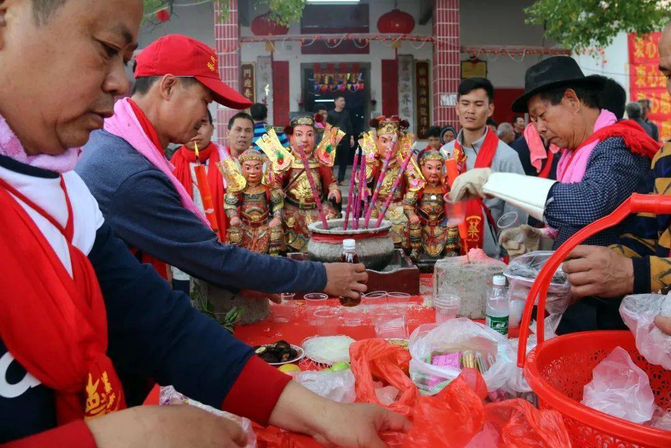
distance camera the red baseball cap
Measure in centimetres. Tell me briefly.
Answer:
About 178 cm from the camera.
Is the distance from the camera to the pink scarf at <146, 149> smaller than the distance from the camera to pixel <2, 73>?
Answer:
nope
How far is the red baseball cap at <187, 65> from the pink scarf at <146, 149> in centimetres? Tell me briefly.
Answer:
Around 21 cm, point to point.
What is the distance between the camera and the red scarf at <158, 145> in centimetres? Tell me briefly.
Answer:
I'd estimate 182 cm.
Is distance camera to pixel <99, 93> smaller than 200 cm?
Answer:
yep
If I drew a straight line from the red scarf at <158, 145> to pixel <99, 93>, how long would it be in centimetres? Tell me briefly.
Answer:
They're about 72 cm apart.
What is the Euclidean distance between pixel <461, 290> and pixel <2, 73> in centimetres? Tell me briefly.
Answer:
Just about 119 cm.
